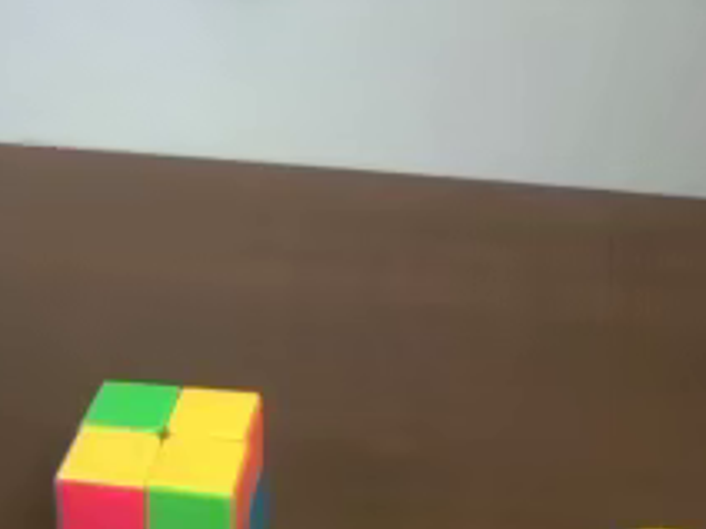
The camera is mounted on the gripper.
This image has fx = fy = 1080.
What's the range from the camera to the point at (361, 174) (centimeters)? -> Roughly 62.5cm from the viewpoint.
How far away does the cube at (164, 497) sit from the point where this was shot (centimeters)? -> Around 29.9cm.
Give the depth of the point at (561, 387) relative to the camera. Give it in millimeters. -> The camera is 442mm from the point at (561, 387).
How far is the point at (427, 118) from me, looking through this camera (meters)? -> Approximately 0.614m.
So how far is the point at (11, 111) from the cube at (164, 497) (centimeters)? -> Looks like 39.0cm.
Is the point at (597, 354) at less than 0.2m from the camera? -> No
